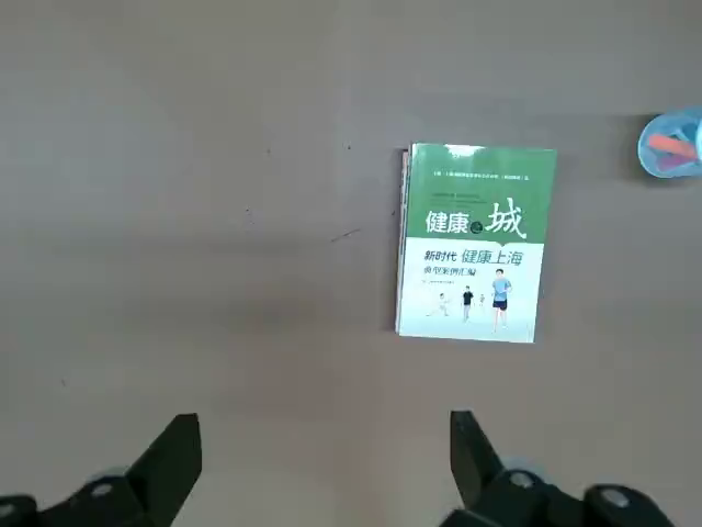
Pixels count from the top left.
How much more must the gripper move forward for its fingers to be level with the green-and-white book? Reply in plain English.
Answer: The axial distance from the jaws to the green-and-white book is 376 mm.
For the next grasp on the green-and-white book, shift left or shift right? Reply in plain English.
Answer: To center on the green-and-white book, the arm must translate right.
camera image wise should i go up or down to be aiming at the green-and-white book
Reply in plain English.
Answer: In the camera picture, the jaws need to travel toward the green-and-white book by going up.
